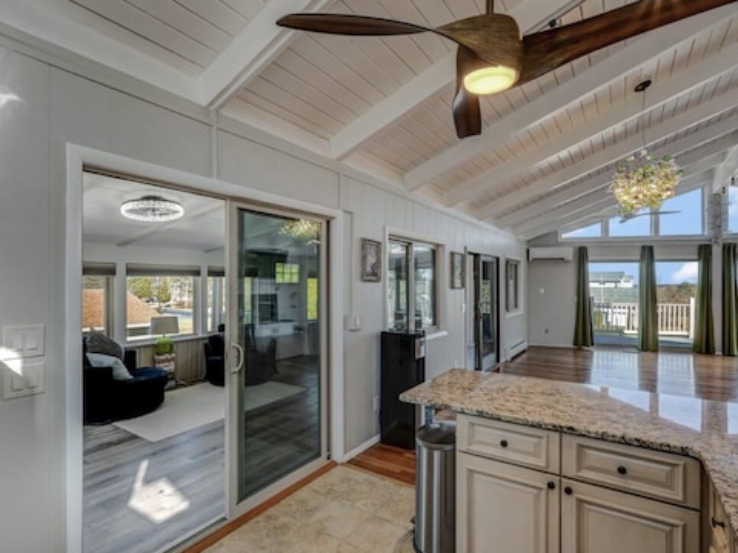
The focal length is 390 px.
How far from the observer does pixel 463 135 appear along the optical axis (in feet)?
7.10

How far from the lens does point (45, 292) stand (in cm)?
166

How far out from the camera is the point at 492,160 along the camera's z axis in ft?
14.5

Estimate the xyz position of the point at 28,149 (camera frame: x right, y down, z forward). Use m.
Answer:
(-1.41, -0.52, 1.61)

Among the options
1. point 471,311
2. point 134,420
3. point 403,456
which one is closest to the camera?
point 403,456

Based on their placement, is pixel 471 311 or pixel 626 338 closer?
pixel 471 311

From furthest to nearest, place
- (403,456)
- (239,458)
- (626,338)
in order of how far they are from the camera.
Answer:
(626,338) > (403,456) > (239,458)

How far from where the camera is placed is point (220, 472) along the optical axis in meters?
3.07

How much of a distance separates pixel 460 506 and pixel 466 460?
23 cm

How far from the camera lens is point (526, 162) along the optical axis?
4293mm

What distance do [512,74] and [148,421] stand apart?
4614 mm

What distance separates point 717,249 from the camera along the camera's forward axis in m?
8.32

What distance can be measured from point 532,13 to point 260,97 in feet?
5.39

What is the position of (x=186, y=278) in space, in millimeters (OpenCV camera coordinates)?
(-3185, 43, 6828)

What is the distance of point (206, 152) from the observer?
90.3 inches

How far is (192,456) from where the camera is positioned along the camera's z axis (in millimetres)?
3333

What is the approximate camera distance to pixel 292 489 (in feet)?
9.36

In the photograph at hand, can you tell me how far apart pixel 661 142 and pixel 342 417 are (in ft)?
18.3

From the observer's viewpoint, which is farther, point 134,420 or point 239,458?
point 134,420

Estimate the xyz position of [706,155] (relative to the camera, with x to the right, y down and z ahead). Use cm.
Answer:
(546, -195, 636)

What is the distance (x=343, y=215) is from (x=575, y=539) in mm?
2607

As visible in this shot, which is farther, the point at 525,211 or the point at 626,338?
the point at 626,338

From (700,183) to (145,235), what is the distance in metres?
10.8
